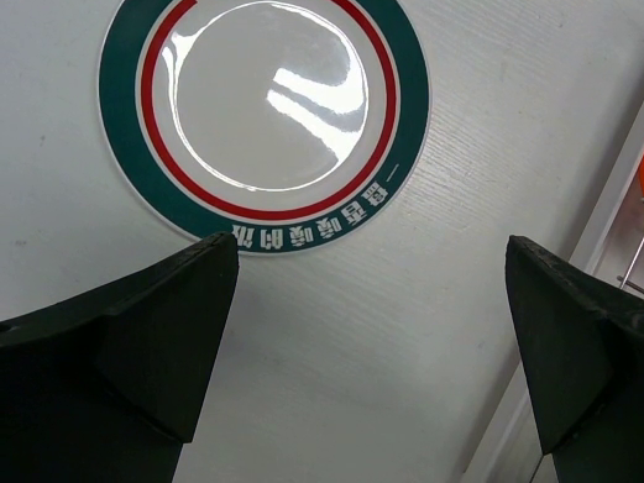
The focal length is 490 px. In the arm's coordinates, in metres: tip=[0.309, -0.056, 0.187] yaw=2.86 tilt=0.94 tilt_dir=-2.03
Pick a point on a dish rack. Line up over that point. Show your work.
Dish rack: pixel (624, 248)
Where the gripper would land: (317, 225)
Offset right in the image: about 0.226 m
Offset up in the image: about -0.018 m
Image right, in the arm's axes = (cos(yaw), sin(yaw)) = (cos(2.86), sin(2.86)) = (-0.961, 0.278)
Image up, in the arm's axes = (-sin(yaw), cos(yaw)) = (-0.278, -0.961)
Move = offset right * image right + offset up * image up = 0.226 * (-0.961, 0.278) + (-0.018) * (-0.278, -0.961) = (-0.212, 0.080) m
New position = tip + move = (0.309, -0.056) + (-0.212, 0.080) = (0.097, 0.024) m
Length of the move = sqrt((-0.212)^2 + 0.080^2) = 0.227 m
Lined up before the move (within 0.02 m)? 0.227 >= 0.02, so no
